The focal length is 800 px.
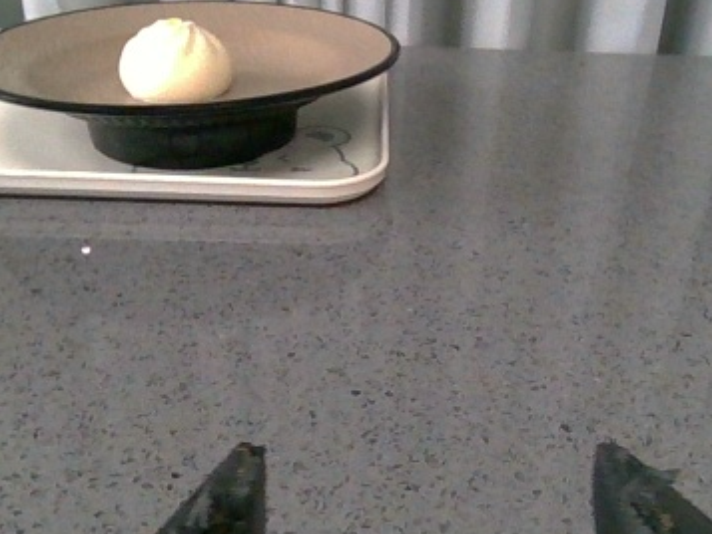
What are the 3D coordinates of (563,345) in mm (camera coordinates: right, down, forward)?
(73, 28, 280)

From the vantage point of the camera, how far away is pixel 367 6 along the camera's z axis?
0.636m

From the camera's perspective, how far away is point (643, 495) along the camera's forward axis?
86mm

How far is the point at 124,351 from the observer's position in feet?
0.893

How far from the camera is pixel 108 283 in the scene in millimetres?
314

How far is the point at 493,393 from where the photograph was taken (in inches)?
10.03

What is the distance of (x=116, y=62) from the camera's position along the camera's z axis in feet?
1.545

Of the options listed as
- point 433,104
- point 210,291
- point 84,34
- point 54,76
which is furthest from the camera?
point 433,104

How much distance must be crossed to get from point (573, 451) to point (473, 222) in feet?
0.507

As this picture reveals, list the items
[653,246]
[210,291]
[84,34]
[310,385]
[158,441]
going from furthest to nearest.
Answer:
[84,34] > [653,246] > [210,291] > [310,385] > [158,441]

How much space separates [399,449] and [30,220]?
220 millimetres

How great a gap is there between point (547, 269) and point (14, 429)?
209 mm

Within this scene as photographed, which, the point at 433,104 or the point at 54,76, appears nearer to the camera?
the point at 54,76

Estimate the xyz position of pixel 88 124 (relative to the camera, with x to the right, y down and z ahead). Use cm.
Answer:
(-14.4, -7.6, 42.7)

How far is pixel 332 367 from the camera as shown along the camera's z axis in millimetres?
266

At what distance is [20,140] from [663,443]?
1.195ft

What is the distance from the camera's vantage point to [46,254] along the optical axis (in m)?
0.335

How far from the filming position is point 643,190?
0.402 metres

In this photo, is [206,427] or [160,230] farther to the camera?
[160,230]

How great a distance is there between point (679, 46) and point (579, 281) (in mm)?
439

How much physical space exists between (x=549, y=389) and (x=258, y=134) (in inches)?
8.56

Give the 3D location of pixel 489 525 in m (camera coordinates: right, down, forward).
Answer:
(0.035, 0.067, 0.205)

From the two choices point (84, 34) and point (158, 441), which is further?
point (84, 34)
